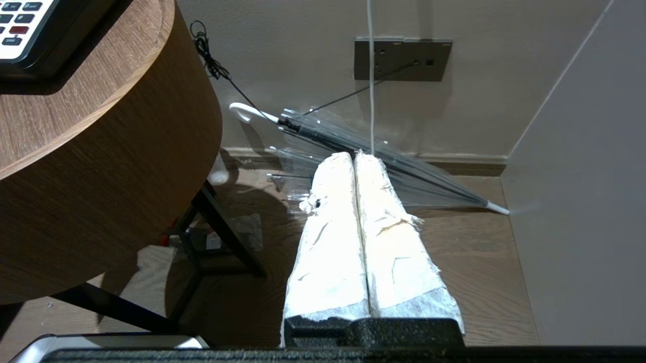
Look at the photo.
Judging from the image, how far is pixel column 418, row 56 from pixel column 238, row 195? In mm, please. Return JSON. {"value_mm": 586}
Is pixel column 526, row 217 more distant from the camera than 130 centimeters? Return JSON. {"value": false}
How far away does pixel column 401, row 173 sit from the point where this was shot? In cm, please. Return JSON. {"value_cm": 78.5}
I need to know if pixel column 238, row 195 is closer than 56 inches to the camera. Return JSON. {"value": true}
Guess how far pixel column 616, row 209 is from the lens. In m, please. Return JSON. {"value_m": 0.475}
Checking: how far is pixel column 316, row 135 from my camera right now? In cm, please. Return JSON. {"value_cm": 75.1}
